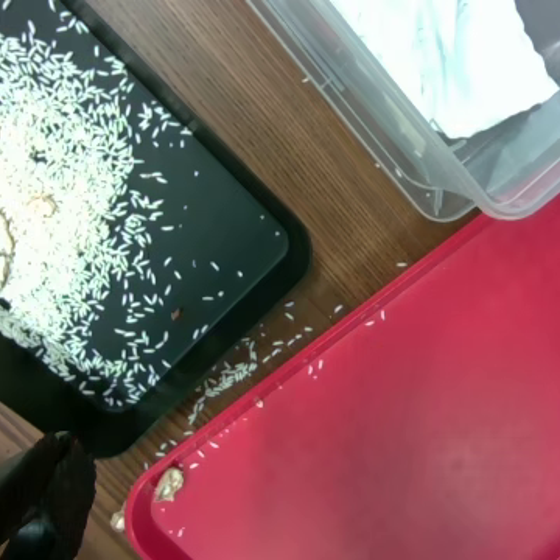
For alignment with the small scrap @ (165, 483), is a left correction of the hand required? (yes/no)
yes

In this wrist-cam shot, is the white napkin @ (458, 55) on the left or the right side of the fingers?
right

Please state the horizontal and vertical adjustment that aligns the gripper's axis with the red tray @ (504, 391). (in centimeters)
12.6 cm right, 16.4 cm down

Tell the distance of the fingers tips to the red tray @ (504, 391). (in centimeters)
30.7 cm

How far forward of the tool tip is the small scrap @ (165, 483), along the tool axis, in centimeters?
17.5 cm

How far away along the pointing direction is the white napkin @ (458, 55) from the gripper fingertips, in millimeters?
254 mm

